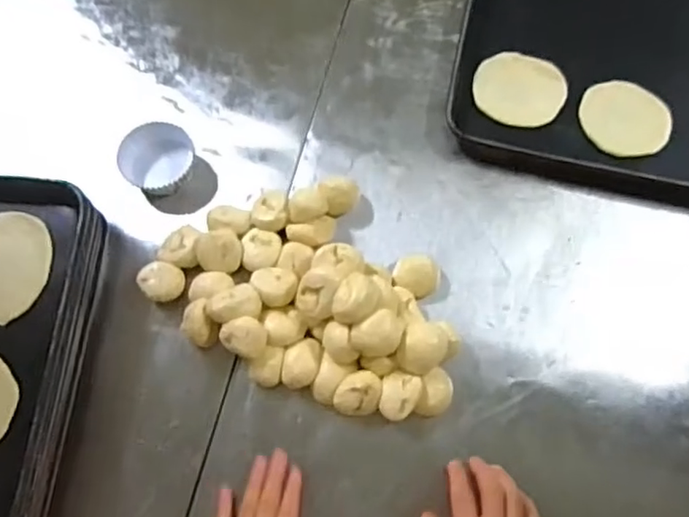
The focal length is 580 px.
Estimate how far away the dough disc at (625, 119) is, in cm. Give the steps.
Edges: (578, 119), (672, 119)
Actual size parallel to the image plane ≈ 11.9 cm
Size in the image = 672 - 578 = 94 px
Depth = focal length · actual size / size in the image = 580 · 11.9 / 94 = 73.4 cm
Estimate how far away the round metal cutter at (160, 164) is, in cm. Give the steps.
Edges: (116, 158), (194, 158)
Actual size parallel to the image plane ≈ 9.3 cm
Size in the image = 194 - 116 = 78 px
Depth = focal length · actual size / size in the image = 580 · 9.3 / 78 = 69.2 cm
